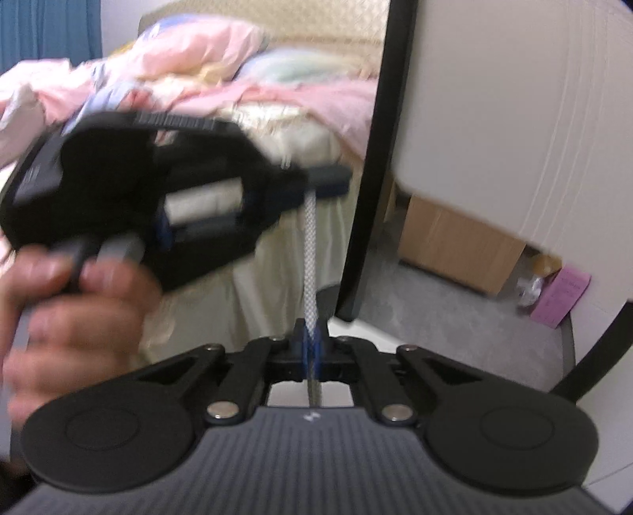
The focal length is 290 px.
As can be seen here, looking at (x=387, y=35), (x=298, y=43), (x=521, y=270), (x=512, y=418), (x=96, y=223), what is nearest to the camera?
(x=512, y=418)

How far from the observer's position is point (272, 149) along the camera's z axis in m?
0.43

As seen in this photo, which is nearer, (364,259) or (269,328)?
(364,259)

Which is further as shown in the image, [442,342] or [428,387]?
[442,342]

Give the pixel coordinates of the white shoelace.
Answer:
[311,254]

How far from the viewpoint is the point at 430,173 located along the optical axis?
23.5cm

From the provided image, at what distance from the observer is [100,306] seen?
9.5cm

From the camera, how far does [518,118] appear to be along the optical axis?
169 mm

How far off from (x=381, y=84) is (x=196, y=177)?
176mm

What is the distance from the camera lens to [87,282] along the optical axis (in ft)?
0.32

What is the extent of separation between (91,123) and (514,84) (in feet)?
0.89

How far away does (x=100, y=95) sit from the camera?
0.44 metres

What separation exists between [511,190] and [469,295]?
2.851 feet

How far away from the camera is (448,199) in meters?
0.24

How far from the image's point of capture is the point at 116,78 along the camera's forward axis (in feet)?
1.85

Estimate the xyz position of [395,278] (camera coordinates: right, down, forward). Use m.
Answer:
(0.299, 0.079, 0.998)

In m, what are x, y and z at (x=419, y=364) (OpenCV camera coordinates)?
(0.031, 0.031, 0.076)

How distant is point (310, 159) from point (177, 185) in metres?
0.40
